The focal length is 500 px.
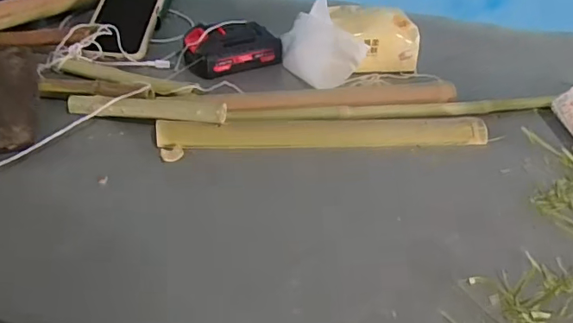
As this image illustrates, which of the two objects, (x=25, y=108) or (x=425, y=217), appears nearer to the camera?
(x=425, y=217)

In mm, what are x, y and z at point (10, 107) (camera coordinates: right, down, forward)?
(-281, -55, 506)

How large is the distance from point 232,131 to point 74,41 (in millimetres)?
263

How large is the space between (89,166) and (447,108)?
37.8cm

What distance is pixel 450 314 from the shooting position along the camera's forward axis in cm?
35.3

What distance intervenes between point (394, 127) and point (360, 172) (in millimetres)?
82

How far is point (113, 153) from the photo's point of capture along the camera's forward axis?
47.9 centimetres

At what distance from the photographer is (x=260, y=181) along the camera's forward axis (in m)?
0.45

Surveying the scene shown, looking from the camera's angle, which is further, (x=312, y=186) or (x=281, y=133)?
(x=281, y=133)

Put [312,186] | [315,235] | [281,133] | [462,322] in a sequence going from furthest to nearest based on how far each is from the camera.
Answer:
[281,133] > [312,186] > [315,235] > [462,322]

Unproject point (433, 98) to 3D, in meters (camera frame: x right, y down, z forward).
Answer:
(0.168, -0.072, 0.568)

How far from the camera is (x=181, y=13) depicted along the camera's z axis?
0.74 m

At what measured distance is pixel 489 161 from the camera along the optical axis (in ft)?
1.64

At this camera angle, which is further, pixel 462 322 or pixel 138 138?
pixel 138 138

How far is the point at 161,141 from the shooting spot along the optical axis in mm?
484

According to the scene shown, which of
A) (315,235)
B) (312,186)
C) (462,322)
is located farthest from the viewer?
(312,186)

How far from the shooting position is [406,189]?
456 millimetres

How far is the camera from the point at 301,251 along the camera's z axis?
1.289 feet

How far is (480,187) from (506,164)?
0.180 ft

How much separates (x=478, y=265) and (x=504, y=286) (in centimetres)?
2.4

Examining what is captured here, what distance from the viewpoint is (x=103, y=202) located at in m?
0.43

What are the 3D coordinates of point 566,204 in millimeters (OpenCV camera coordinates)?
(255, 39, 452)

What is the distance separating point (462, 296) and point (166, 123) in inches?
12.16
